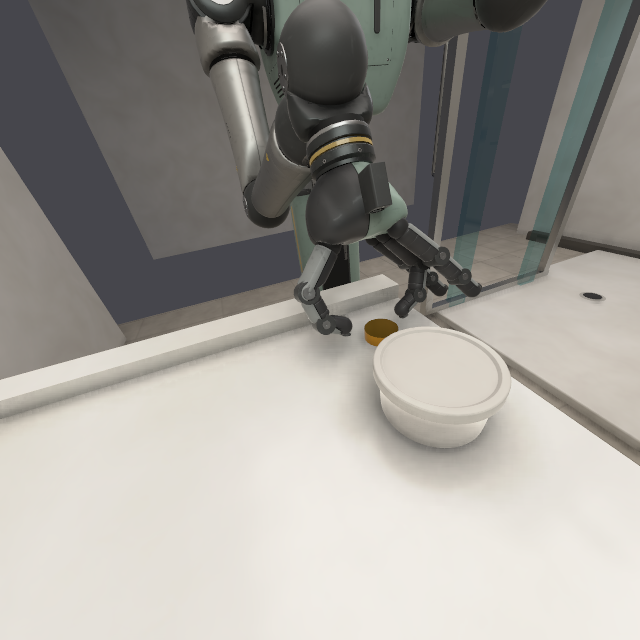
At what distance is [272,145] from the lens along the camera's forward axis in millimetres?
315

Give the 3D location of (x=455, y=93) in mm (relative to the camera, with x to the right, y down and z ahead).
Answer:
(574, -959, 1106)

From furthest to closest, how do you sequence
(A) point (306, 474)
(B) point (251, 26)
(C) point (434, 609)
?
(B) point (251, 26) → (A) point (306, 474) → (C) point (434, 609)

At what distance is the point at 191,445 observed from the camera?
0.203 metres

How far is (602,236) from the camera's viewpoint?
2249mm

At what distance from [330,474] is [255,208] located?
19.48 inches

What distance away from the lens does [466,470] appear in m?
0.165

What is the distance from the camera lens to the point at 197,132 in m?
3.247

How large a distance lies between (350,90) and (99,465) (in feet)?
1.171

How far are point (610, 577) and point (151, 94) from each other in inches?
173.01

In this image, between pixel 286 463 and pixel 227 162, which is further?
pixel 227 162

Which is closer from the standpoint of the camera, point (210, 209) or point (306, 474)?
point (306, 474)

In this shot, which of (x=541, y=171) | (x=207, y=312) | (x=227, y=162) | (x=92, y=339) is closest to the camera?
(x=92, y=339)

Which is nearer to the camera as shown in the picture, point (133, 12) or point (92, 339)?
point (92, 339)

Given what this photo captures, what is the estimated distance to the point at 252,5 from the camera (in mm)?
484

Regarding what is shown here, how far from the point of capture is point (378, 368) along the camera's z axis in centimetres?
18.6

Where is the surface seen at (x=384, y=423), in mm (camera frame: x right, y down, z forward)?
(49, 79, 199)

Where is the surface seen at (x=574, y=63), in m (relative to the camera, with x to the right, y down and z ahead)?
(2.057, -2.073, 2.110)

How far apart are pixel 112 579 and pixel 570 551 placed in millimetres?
237

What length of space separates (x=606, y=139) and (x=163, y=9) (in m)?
4.312

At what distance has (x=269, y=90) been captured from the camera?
3293 mm

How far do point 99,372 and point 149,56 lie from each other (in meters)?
4.180

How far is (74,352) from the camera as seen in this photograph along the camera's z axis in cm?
141.5
